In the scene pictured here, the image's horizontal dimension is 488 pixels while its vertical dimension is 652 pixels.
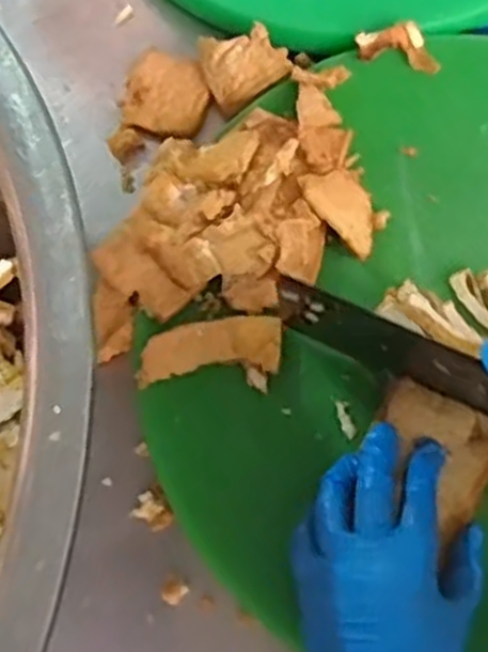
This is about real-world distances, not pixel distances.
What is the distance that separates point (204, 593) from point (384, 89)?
13.10 inches

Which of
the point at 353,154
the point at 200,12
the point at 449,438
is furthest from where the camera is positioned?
the point at 200,12

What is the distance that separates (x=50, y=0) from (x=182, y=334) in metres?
0.302

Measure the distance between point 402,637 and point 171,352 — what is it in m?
0.198

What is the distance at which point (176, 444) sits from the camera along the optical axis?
0.504m

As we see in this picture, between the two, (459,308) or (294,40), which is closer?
(459,308)

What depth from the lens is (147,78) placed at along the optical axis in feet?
1.953

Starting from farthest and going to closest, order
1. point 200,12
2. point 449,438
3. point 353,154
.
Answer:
1. point 200,12
2. point 353,154
3. point 449,438

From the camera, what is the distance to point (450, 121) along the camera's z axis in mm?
554

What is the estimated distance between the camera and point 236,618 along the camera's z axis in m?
0.496

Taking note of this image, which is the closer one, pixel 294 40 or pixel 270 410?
pixel 270 410

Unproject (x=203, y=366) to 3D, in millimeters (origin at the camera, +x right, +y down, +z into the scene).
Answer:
(-23, 22, 511)

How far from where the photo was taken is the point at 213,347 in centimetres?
50.7

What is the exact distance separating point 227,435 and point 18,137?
209 mm

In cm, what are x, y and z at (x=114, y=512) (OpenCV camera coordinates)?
(-7.3, 10.5, 51.6)

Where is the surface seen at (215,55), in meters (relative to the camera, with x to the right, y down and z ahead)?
(-0.020, -0.187, 0.571)

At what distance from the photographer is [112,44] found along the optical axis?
24.34 inches

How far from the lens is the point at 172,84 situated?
1.944 ft

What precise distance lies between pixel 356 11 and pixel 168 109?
152 mm

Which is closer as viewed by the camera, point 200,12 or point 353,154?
point 353,154

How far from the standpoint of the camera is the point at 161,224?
52.1cm

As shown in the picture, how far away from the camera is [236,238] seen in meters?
0.506

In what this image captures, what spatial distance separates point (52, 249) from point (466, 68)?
336 mm
